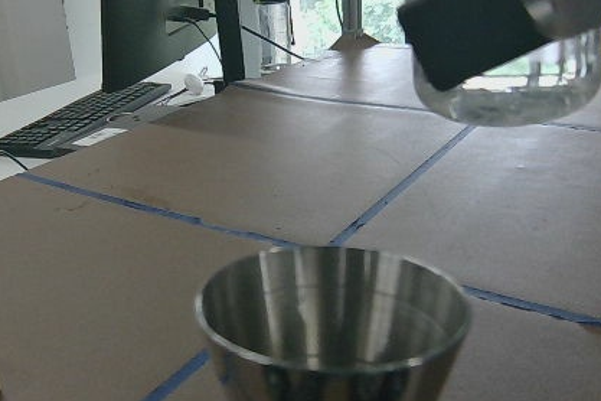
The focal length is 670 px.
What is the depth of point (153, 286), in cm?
50.9
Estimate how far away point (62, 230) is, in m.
0.613
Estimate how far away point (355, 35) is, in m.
1.311
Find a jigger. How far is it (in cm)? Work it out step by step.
Location: (306, 393)
Endpoints: (221, 382), (443, 382)
Apparent span = 443 − 221 = 222 px
Actual span ≈ 4.9 cm
Depth = focal length × actual span / apparent span = 670 × 4.9 / 222 = 14.8 cm
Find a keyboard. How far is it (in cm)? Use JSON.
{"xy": [81, 114], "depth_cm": 128.1}
